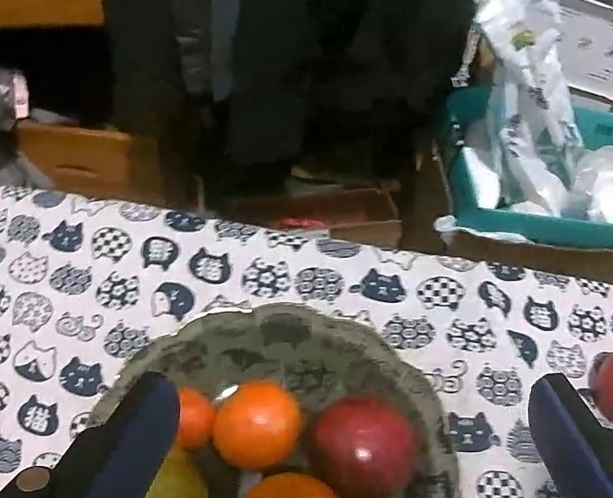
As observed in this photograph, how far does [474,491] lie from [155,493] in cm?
20.9

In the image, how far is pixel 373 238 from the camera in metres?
0.797

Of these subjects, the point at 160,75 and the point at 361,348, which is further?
the point at 160,75

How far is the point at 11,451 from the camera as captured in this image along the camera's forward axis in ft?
1.044

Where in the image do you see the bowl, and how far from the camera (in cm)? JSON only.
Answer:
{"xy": [425, 461], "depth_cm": 31.8}

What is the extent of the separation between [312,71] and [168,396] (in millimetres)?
534

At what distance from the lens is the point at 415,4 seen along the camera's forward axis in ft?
1.784

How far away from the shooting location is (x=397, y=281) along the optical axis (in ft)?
1.403

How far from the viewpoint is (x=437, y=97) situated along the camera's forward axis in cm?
63.1

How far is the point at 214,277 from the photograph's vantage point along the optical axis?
17.09 inches

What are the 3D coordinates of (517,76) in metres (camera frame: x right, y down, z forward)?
(0.247, -0.205, 0.521)

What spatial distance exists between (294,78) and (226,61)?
0.289 feet

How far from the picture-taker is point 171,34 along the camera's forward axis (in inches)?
22.43

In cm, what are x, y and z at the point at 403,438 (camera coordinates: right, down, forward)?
(6.0, 12.0, 29.2)

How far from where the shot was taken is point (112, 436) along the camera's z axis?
0.086 meters

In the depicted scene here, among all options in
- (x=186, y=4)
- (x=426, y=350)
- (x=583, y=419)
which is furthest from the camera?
(x=186, y=4)

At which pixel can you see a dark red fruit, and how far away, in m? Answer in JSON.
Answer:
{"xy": [368, 448], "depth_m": 0.281}

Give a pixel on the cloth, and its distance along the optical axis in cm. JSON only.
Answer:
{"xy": [275, 278], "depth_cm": 43.4}

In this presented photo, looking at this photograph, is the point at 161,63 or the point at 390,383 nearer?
the point at 390,383

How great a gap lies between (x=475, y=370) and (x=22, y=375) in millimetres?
375
